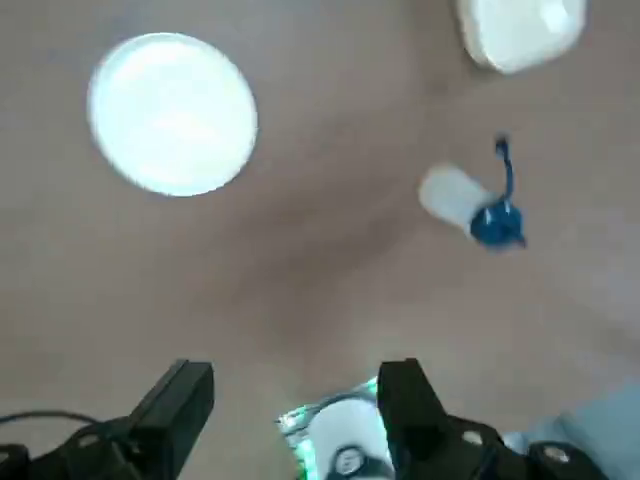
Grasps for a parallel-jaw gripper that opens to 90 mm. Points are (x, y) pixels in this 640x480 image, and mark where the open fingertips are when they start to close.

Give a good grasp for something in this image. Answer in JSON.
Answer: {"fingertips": [[478, 245], [497, 185]]}

